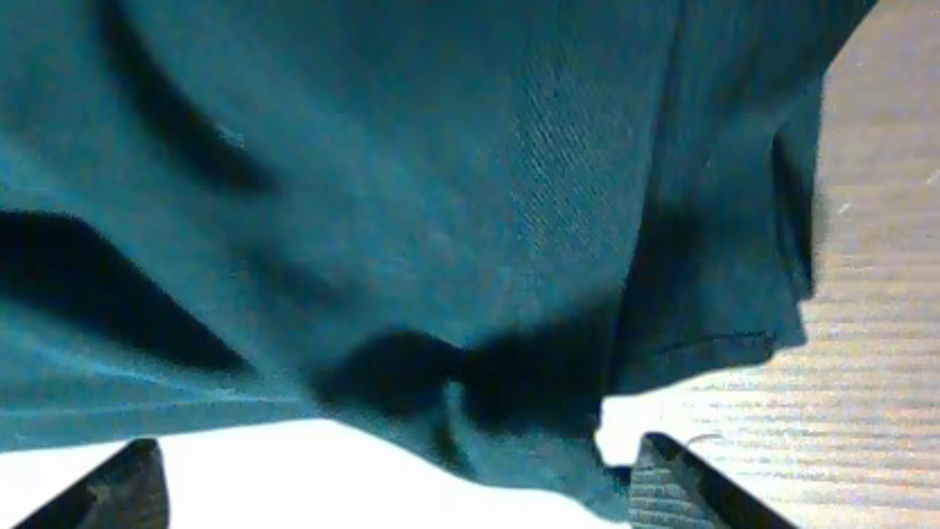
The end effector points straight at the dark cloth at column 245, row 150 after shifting 1.1 inches left and 1.1 inches up.
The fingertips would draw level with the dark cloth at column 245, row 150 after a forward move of 2.2 inches.
